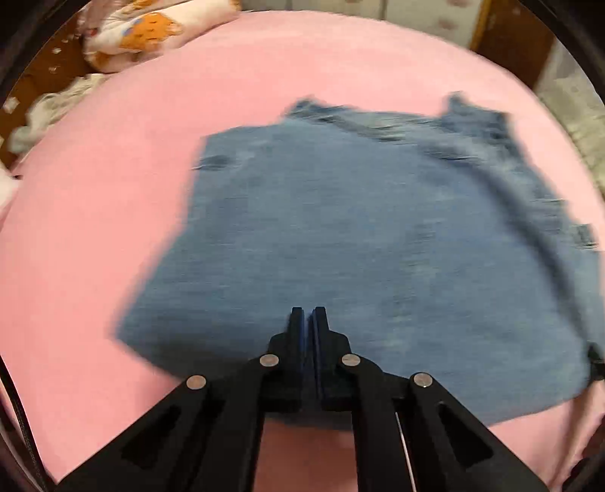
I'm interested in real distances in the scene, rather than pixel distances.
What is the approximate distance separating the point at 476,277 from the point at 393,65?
0.464 meters

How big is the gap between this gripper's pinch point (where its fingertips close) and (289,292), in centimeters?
1.9

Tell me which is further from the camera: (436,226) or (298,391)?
(436,226)

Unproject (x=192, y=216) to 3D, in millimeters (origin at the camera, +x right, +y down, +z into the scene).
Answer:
(-88, -33, 171)

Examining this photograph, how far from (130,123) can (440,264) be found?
44.3cm

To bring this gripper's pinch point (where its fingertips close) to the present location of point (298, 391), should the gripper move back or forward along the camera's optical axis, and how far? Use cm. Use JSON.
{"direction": "back", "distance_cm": 6.3}

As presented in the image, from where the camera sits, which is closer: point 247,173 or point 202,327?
point 202,327

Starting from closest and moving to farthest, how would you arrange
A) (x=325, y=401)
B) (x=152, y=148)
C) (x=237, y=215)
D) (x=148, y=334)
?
(x=325, y=401) → (x=148, y=334) → (x=237, y=215) → (x=152, y=148)

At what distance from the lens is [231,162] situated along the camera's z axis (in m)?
0.194

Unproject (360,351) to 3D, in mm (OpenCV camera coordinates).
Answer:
(33, 53, 121)

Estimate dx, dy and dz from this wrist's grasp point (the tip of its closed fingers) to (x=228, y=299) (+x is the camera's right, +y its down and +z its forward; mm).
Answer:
(-47, -7, 11)

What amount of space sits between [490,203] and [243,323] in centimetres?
25.1

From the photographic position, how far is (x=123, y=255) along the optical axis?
159mm

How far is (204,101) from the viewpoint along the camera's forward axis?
0.830 feet

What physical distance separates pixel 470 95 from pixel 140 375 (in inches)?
27.55

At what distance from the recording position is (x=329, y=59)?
32.7 cm

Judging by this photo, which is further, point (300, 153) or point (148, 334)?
point (300, 153)

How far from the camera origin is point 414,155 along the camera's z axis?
19.6 centimetres

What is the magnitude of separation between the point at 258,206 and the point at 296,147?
76 mm

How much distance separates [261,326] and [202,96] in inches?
13.00

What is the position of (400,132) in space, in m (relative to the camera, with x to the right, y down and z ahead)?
(0.107, -0.135, 0.211)

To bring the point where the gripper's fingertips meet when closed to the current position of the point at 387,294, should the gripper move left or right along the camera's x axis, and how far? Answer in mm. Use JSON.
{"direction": "right", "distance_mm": 54}

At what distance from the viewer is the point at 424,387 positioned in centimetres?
6.1

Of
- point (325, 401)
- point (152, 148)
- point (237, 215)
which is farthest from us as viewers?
point (152, 148)

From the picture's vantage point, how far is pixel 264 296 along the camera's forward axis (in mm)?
142

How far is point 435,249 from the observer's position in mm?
155

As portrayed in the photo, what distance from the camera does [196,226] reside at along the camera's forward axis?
16.7 centimetres
